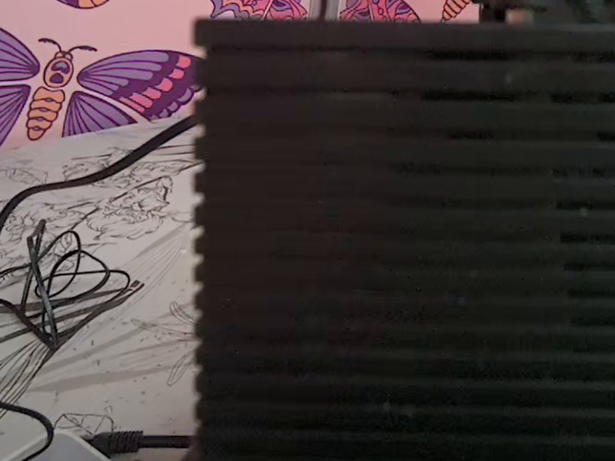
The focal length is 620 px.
Input: From where this photo was taken, how far away is the point at (65, 397)?
Output: 44.1 cm
Input: Is the point at (61, 157) in front of the point at (176, 397), as seen from the camera?
Output: no
Input: What's the distance to the point at (158, 322) from the camera position?
Output: 50.5 cm
